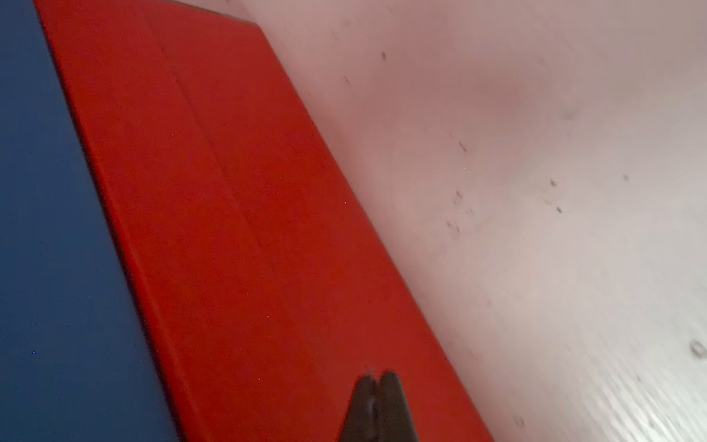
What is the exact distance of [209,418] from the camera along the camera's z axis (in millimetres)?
112

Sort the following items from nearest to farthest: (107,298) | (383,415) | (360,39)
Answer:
(383,415) → (107,298) → (360,39)

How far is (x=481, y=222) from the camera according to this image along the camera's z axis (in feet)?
0.586

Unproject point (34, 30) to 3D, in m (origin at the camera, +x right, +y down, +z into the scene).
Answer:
(-0.105, -0.059, 0.135)

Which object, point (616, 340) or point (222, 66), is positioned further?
point (222, 66)

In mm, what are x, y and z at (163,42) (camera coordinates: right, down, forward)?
(-83, -74, 177)

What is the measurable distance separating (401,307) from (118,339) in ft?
0.390

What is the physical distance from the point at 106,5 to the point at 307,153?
102mm

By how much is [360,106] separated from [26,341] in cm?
15.4

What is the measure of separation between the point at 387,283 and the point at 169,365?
0.349ft

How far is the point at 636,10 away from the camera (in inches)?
5.15

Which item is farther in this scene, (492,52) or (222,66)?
(222,66)

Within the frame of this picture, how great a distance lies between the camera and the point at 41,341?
102 millimetres

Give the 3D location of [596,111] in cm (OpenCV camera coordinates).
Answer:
(9.4, -3.9, 14.4)

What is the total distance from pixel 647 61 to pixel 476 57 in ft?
0.212

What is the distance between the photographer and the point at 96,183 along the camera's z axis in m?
0.129

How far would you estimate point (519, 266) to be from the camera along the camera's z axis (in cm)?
17.2

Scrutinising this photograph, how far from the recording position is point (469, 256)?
0.606 feet

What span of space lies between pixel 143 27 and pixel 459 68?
13.7cm

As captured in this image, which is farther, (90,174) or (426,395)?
(426,395)

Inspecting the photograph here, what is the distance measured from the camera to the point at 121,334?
0.113 metres

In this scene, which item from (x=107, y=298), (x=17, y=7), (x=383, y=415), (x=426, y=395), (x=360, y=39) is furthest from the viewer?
(x=360, y=39)

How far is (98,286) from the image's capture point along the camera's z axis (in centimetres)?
11.4
